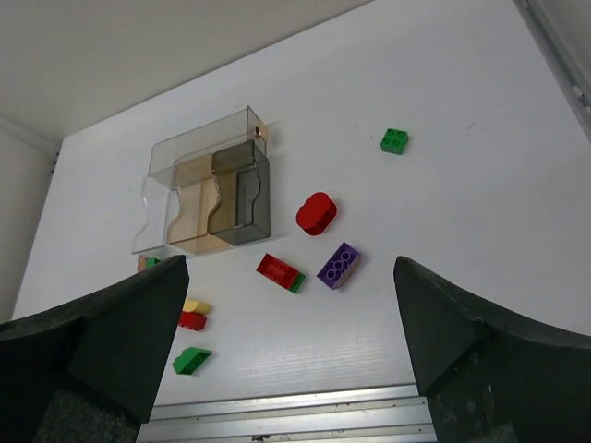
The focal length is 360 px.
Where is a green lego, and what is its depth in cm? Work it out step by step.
Location: (394, 140)
Opposite edges: (382, 138), (406, 144)
Span in pixels = sqrt((406 - 382)^2 + (144 - 138)^2) = 25 px
Physical span: about 3.6 cm
Depth = focal length * physical span / span in pixels = 360 * 3.6 / 25 = 51.8 cm
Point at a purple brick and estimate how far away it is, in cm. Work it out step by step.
Location: (335, 272)
Opposite edges: (326, 284), (354, 249)
Span in pixels = sqrt((354 - 326)^2 + (284 - 249)^2) = 45 px
Physical span: about 6.3 cm
Depth = focal length * physical span / span in pixels = 360 * 6.3 / 45 = 50.4 cm
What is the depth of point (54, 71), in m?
0.811
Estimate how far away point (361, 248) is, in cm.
52.1
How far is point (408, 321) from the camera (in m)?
0.129
